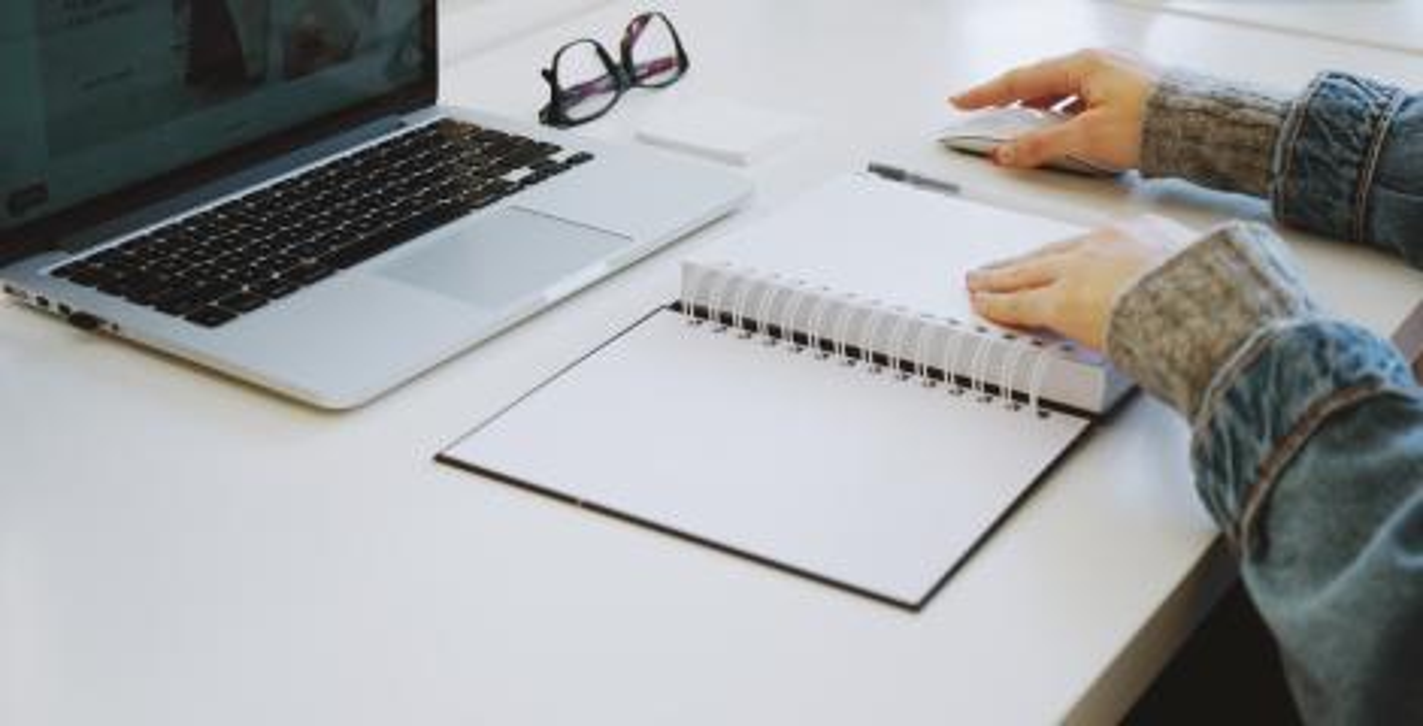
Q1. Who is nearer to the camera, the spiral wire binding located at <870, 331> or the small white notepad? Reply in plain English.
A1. The spiral wire binding, it seems.

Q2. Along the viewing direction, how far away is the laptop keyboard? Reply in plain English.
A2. Approximately 1.32 m.

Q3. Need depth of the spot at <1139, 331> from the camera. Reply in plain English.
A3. Roughly 1.14 m.

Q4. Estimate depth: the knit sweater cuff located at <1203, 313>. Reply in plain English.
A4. The depth is 1.12 m.

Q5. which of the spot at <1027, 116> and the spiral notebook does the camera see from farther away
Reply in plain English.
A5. It's the spot at <1027, 116>.

